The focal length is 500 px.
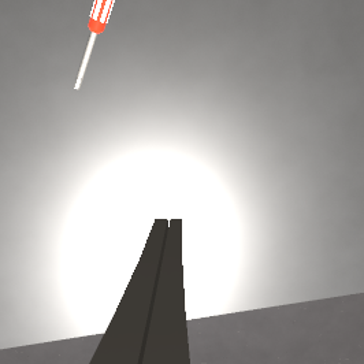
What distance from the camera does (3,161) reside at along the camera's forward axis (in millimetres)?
437

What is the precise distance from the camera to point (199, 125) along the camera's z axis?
41.8cm

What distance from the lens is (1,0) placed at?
386mm

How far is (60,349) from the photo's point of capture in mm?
1314

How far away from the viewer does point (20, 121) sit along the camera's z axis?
42.3 centimetres

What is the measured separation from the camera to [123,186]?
442 mm

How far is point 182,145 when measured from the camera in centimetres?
42.5
